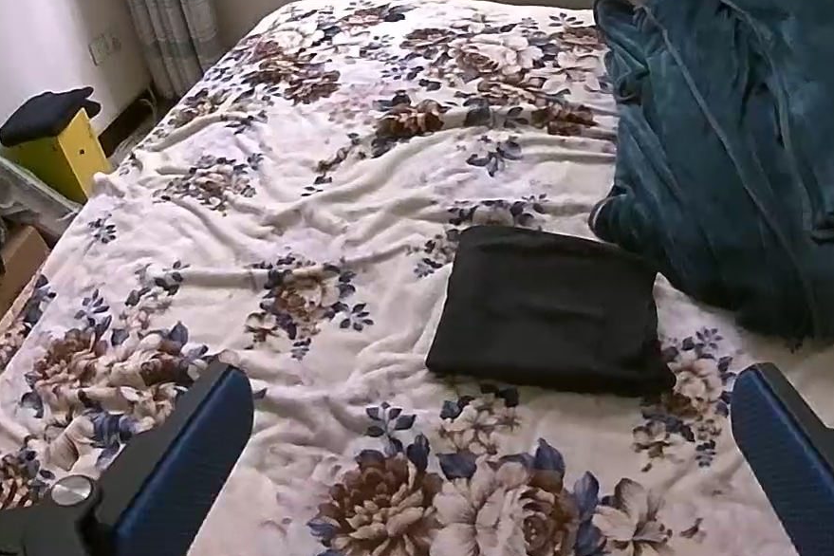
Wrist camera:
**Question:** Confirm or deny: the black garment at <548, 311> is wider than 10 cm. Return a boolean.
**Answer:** true

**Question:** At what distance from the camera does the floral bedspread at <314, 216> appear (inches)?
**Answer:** The camera is 37.5 in from the floral bedspread at <314, 216>.

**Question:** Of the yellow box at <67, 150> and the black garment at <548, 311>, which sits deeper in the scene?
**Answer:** The yellow box is more distant.

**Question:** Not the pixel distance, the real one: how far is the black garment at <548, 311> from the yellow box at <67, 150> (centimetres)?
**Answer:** I'd say 155.9 cm.

